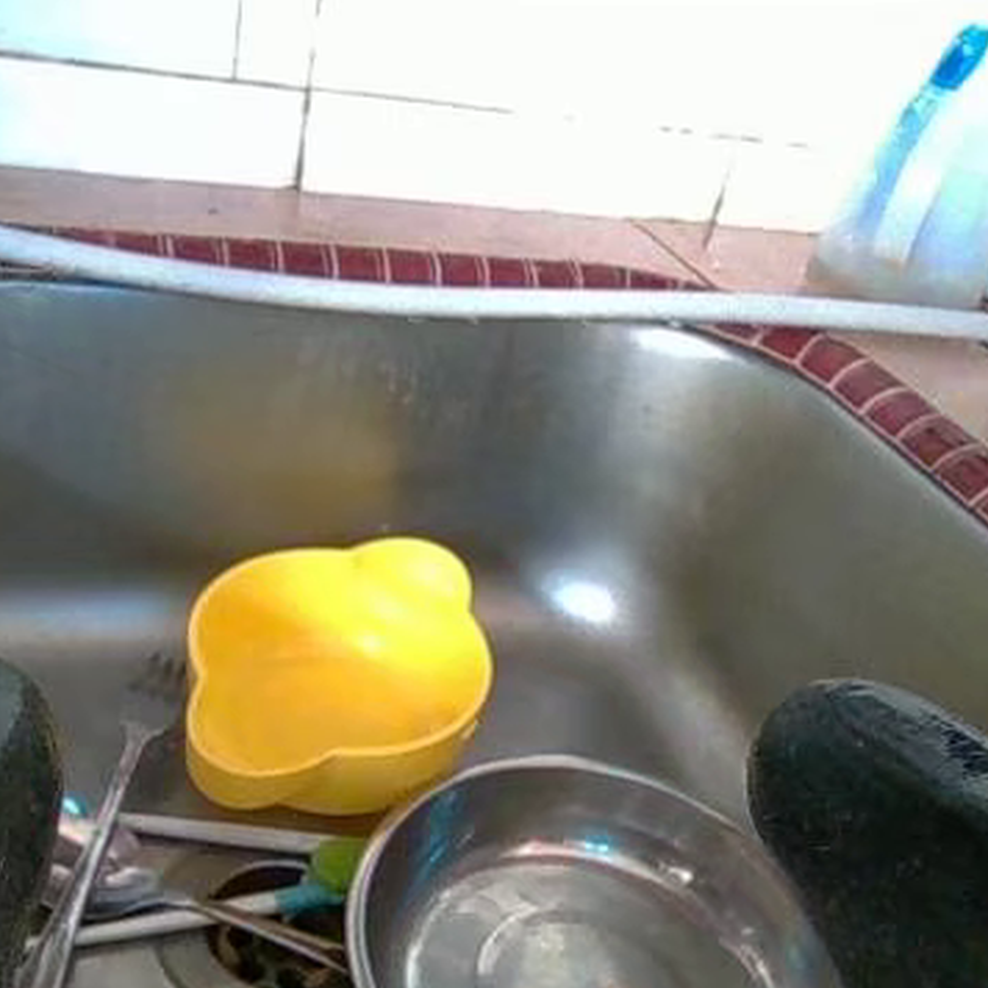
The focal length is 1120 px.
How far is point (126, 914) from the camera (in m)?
0.349
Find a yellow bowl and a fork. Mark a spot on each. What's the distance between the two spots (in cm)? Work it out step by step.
Yellow bowl: at (337, 659), depth ~ 42.2 cm
Fork: at (154, 697), depth ~ 42.0 cm
Gap across the image ~ 7.0 cm
Depth gap = 42.2 - 42.0 = 0.2 cm
Distance = sqrt(gap across the image**2 + depth gap**2) = sqrt(7.0**2 + 0.2**2) = 7.0 cm
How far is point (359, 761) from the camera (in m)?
0.359
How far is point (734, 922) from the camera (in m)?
0.379
